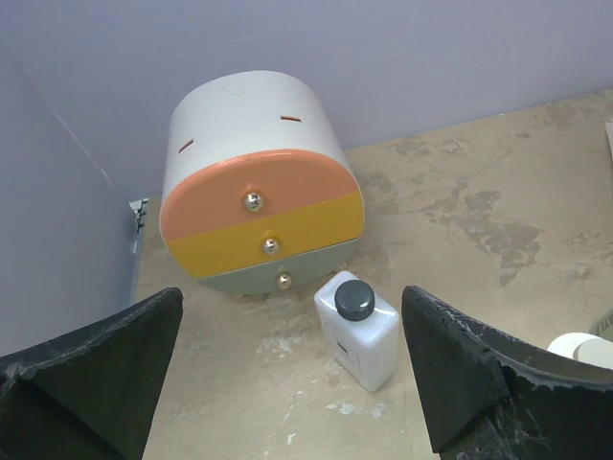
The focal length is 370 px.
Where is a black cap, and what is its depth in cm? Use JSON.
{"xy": [354, 296], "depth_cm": 32.6}
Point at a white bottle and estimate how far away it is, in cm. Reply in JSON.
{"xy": [360, 321], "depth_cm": 32.9}
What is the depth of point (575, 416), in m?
0.054
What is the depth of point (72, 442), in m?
0.079
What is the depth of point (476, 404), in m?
0.084
